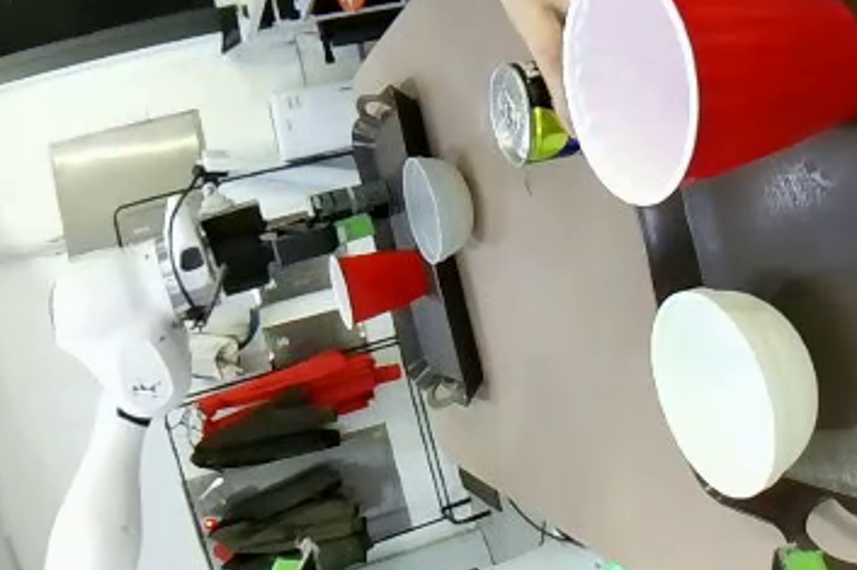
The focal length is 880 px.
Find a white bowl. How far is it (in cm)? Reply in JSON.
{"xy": [734, 374], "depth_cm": 42.3}
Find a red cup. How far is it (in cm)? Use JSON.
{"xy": [697, 71], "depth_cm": 29.0}
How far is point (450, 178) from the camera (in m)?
0.86
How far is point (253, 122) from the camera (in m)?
4.31
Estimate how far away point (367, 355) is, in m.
4.40
